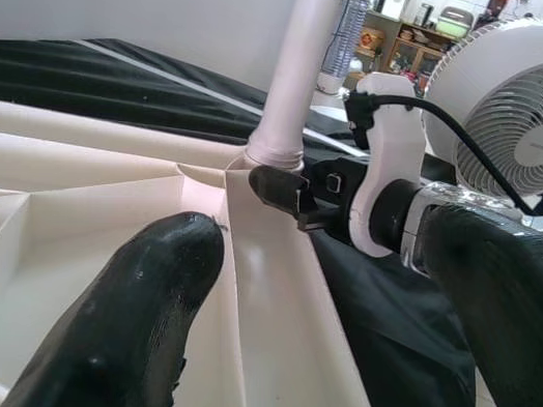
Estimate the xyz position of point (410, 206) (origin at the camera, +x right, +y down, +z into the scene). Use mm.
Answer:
(86, 2, 259)

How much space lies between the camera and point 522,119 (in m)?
0.475

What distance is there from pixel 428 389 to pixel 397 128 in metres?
0.183

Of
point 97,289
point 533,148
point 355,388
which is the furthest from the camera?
point 533,148

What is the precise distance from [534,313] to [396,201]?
0.679 feet

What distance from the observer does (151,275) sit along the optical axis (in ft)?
0.225

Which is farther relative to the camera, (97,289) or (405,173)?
(405,173)

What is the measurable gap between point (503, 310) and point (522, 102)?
1.584 feet

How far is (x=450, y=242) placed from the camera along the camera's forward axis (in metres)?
0.086

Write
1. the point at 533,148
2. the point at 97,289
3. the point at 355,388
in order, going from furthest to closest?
the point at 533,148
the point at 355,388
the point at 97,289

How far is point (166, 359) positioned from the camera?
0.228ft

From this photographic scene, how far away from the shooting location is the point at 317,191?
314mm

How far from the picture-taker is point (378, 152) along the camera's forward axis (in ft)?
0.865

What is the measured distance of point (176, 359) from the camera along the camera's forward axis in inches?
2.92

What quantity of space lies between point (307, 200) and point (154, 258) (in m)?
0.246

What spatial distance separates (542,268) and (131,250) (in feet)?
0.224

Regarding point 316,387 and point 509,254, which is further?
point 316,387

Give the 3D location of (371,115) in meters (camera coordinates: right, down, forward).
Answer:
(0.061, -0.054, 0.259)

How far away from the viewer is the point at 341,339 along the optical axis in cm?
27.1

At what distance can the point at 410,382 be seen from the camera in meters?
0.292

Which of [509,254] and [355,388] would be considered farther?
[355,388]

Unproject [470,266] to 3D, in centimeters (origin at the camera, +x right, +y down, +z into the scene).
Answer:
(3.8, 1.2, 7.8)

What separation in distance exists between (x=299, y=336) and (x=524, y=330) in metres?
0.234
